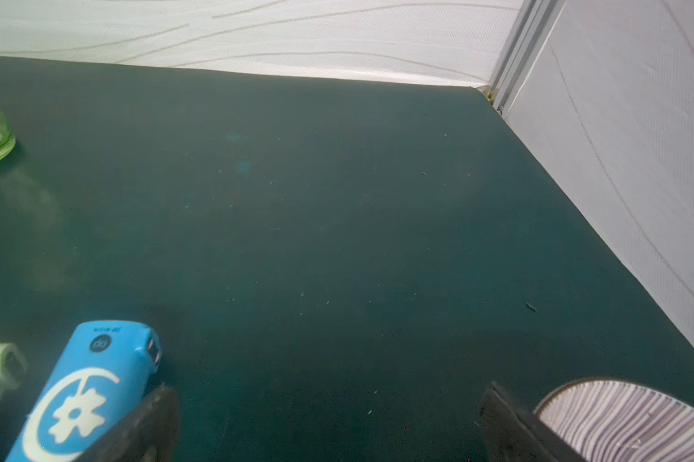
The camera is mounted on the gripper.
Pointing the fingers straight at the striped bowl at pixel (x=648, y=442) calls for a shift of 12.8 centimetres to the right and 3.8 centimetres down.
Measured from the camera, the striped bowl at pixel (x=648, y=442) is 12.3 centimetres away.
